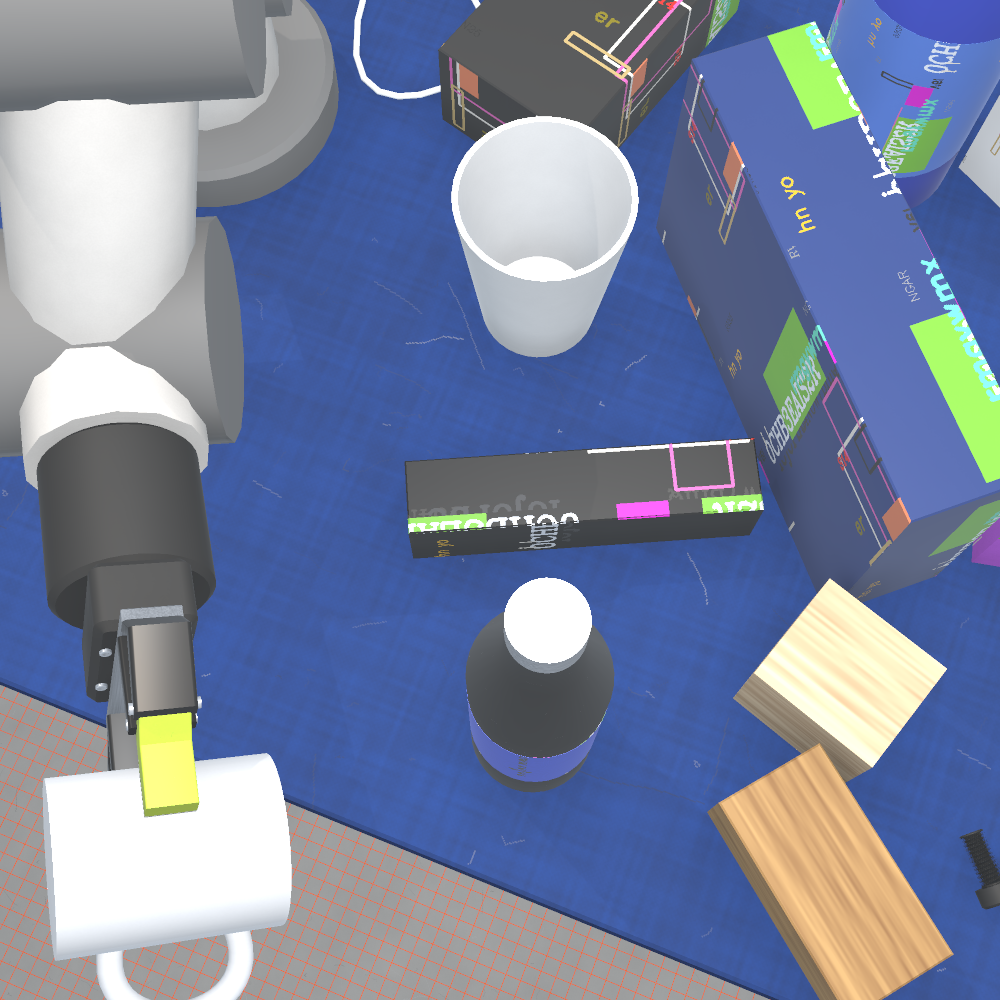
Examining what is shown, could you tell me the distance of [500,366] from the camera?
77.2 centimetres

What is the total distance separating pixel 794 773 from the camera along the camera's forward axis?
66.5 cm

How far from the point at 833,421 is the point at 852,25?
0.20 m

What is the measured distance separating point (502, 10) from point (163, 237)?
0.856 feet

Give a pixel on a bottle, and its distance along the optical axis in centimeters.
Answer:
(538, 687), 52.6 centimeters

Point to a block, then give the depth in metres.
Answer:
[840,682], 0.656 metres

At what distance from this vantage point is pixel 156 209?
0.59 metres

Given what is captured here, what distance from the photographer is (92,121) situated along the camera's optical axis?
1.796 feet

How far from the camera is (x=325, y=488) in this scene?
750 mm

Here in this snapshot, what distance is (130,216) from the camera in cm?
58.7

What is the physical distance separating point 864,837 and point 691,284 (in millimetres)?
298

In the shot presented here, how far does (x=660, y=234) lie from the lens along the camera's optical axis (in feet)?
2.60

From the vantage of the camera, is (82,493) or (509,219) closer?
(82,493)

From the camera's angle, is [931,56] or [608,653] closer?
[608,653]

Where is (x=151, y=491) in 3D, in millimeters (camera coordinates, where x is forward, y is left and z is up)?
(609, 147, 4)

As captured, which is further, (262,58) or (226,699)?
(226,699)

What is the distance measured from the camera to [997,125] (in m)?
0.76

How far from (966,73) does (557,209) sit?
0.21 metres

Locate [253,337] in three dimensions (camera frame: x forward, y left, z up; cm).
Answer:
(77.7, 13.3, 8.8)
